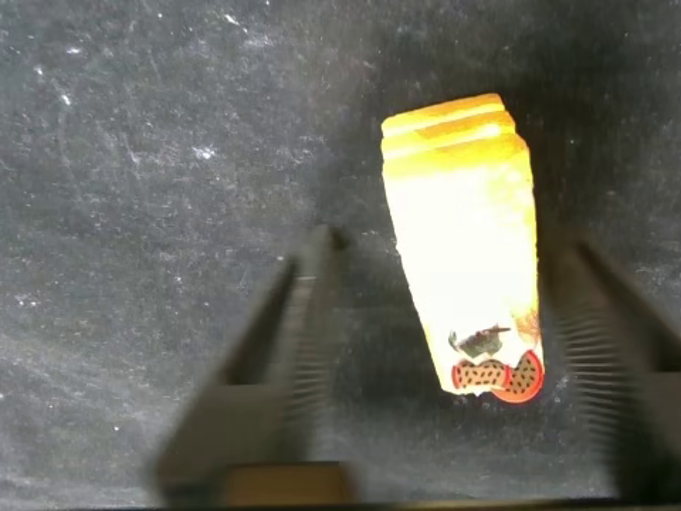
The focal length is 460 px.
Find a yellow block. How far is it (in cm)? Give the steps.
Location: (456, 172)
Edges: (402, 258), (535, 232)
Span in the image = √((535 − 402)² + (258 − 232)²) = 136 px
Physical span ≈ 2.4 cm
Depth = focal length × physical span / span in the image = 460 × 2.4 / 136 = 8.1 cm
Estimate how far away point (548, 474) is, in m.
0.18
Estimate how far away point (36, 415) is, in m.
0.17
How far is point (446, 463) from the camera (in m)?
0.18
